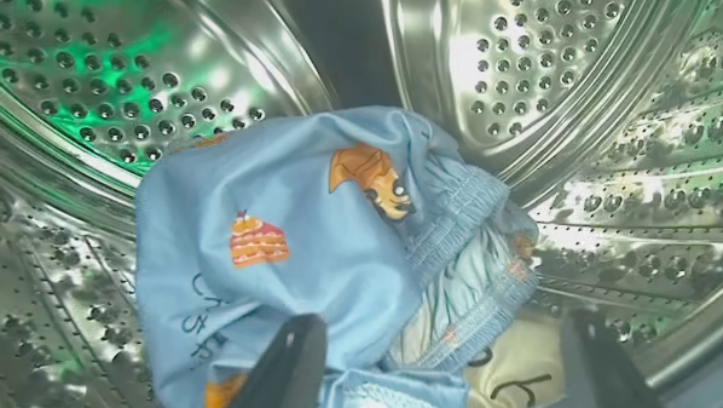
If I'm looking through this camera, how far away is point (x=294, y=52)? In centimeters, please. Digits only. 38.9
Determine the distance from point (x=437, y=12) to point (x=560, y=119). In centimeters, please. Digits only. 12.2
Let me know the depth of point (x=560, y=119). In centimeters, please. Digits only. 42.3
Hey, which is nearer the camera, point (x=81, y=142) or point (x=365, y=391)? point (x=365, y=391)
